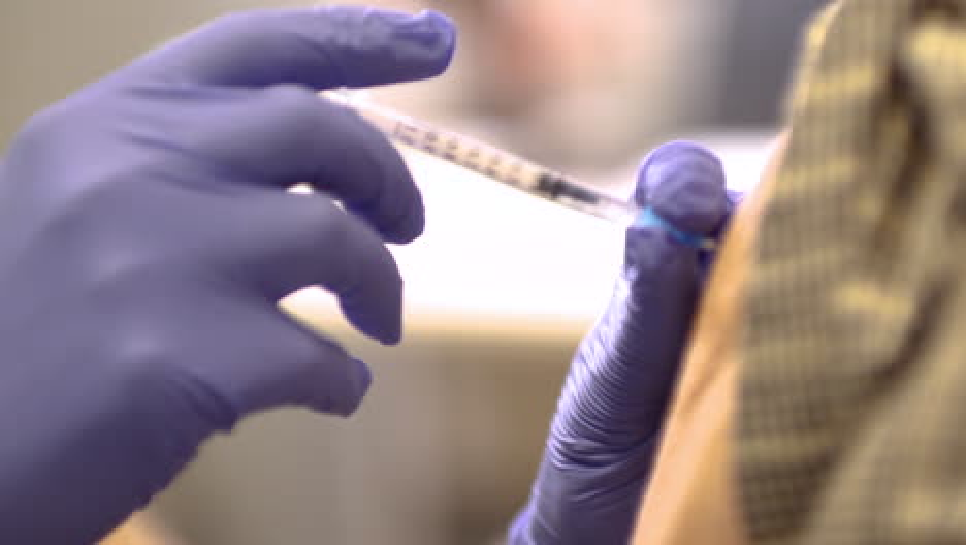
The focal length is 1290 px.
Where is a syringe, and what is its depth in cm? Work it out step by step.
Pixel: (508, 170)
Endpoints: (323, 95), (711, 248)
Apparent span = sqrt((711 - 323)^2 + (248 - 95)^2) = 417 px
Real span: about 9.0 cm
Depth = focal length * real span / apparent span = 1290 * 9.0 / 417 = 27.8 cm
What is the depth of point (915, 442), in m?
0.18
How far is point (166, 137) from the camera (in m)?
0.25
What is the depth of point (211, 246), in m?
0.24
